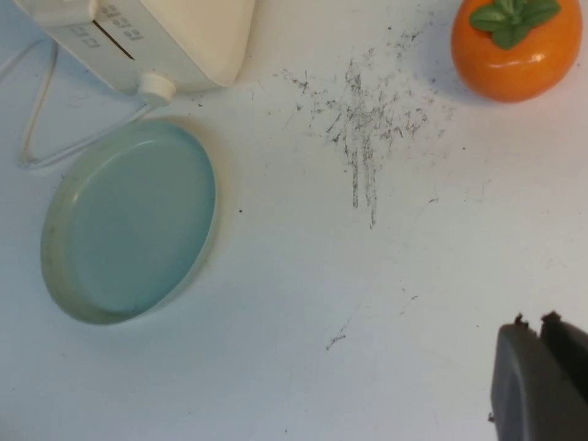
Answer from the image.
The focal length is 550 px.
Seen from the camera, the spot at pixel column 114, row 78 lies at a depth of 50 centimetres.
The Euclidean distance from the spot at pixel column 337, row 256 to the spot at pixel column 114, row 78 measures 26 centimetres.
By my estimate, the spot at pixel column 16, row 400 is 50 centimetres from the camera.
The estimated distance from the spot at pixel column 318, row 23 to the spot at pixel column 16, row 400 is 43 centimetres.
Looking through the camera, the spot at pixel column 328, row 233 is about 42 centimetres away.
